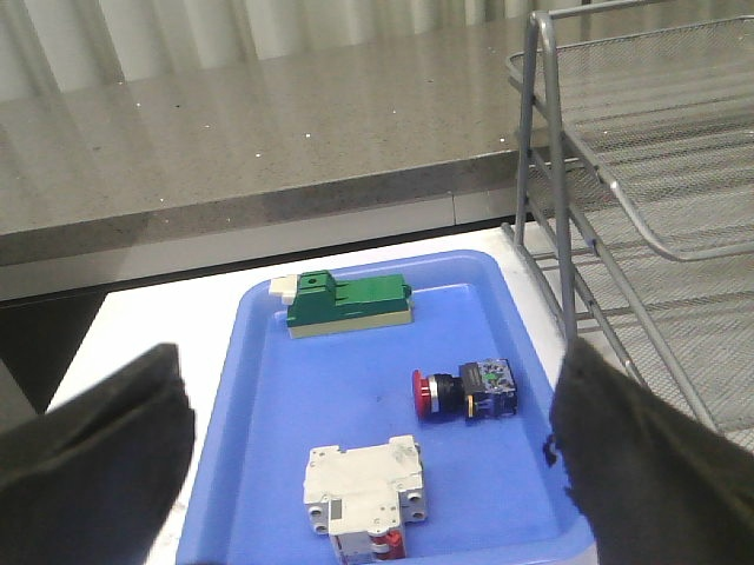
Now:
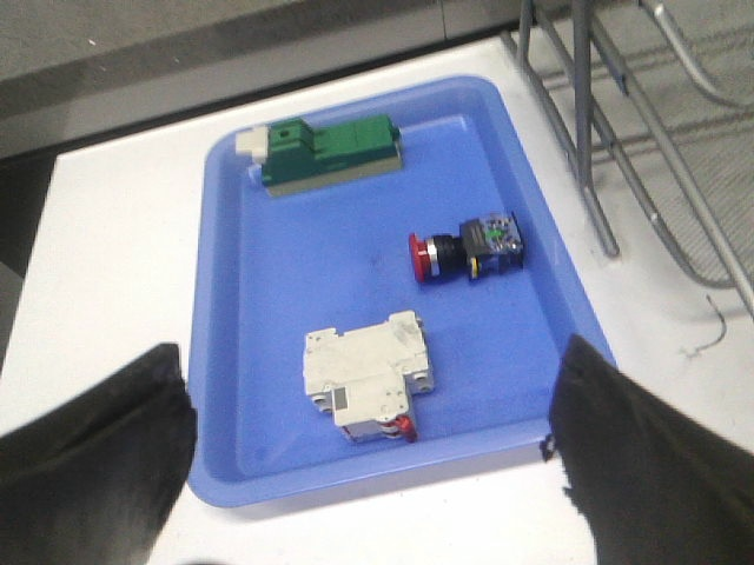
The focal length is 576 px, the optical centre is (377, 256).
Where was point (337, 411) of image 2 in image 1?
[332, 521]
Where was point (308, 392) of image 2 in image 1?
[306, 502]
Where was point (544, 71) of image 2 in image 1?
[538, 254]
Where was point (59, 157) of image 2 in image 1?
[111, 293]
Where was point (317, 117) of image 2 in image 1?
[341, 273]
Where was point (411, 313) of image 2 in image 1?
[410, 437]
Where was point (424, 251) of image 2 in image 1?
[426, 387]
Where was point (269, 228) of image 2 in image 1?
[286, 363]
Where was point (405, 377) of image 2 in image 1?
[400, 495]
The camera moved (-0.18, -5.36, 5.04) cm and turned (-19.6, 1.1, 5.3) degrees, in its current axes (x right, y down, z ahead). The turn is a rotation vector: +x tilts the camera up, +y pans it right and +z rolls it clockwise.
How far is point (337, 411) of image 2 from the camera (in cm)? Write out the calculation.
Match in image 1: (332, 521)
Lens distortion: small
With the camera's turn undone = (332, 521) rotated by (19.6, -1.1, -5.3) degrees = (339, 311)
Shift in y = 311 - 411 = -100 px
Pixels from centre = 311 - 256 = 55 px
Depth = (focal length * move down - pixels from centre * move ahead) / shift = (576 * (-5.36) - 55 * 5.04) / (-100) = (-3087.36 - 277.2) / (-100) = -3364.56 / (-100) = 33.6 cm
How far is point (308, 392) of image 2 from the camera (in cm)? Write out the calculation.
Match in image 1: (306, 502)
Lens distortion: small
With the camera's turn undone = (306, 502) rotated by (19.6, -1.1, -5.3) degrees = (313, 297)
Shift in y = 297 - 392 = -95 px
Pixels from centre = 297 - 256 = 41 px
Depth = (focal length * move down - pixels from centre * move ahead) / shift = (576 * (-5.36) - 41 * 5.04) / (-95) = (-3087.36 - 206.64) / (-95) = -3294 / (-95) = 34.7 cm
